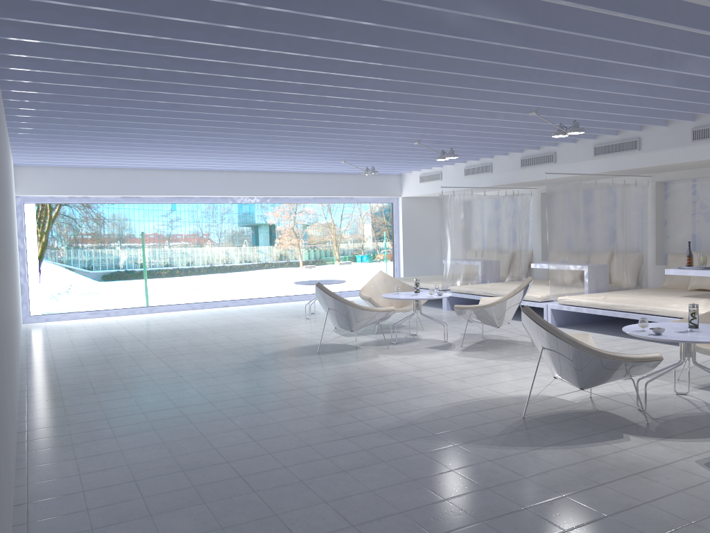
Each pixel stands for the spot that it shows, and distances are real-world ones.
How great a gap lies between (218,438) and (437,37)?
118 inches

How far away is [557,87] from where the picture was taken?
559 cm

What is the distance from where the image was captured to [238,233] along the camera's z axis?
42.4 ft

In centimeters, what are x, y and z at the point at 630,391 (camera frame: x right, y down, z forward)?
(213, 96, 474)

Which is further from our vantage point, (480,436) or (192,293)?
(192,293)

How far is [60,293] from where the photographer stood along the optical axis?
448 inches

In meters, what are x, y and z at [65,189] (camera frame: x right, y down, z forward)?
(-4.59, -1.23, 9.75)

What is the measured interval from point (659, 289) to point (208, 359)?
6014 millimetres

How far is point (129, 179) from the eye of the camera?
33.4 feet

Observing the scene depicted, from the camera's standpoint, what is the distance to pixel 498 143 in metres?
8.45

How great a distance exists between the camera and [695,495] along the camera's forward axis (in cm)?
288

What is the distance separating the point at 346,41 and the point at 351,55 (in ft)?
1.34

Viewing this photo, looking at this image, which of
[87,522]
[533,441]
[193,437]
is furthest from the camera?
[193,437]

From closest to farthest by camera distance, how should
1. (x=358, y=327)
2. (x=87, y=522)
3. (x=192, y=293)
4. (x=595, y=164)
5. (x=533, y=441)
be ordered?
1. (x=87, y=522)
2. (x=533, y=441)
3. (x=358, y=327)
4. (x=595, y=164)
5. (x=192, y=293)

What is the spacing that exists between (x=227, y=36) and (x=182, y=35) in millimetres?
282

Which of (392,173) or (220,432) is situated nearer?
(220,432)

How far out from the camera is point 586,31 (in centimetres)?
379

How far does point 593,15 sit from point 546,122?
321 cm

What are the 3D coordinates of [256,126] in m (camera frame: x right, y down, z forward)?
(-1.09, -1.55, 6.81)

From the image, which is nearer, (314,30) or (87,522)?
(87,522)

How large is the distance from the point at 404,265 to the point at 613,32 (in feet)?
29.7

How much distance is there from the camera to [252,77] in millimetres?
4601

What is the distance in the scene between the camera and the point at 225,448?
3702mm
